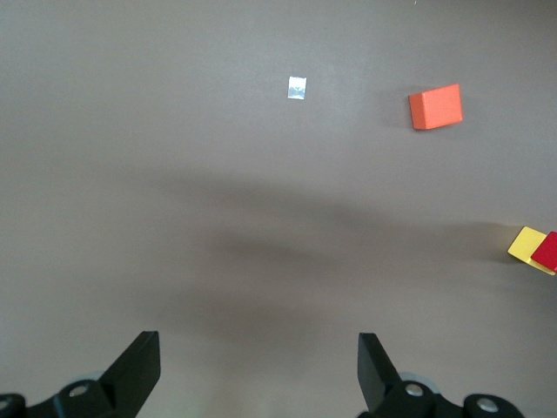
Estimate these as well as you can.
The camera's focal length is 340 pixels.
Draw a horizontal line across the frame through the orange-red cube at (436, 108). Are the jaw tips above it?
No.
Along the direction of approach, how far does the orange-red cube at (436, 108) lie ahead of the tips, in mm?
Around 300mm to go.
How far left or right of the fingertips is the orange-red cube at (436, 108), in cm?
Estimate: 21.7cm to the right.
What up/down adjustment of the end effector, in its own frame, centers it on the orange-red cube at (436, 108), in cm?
It's 17.6cm up in the gripper's frame.
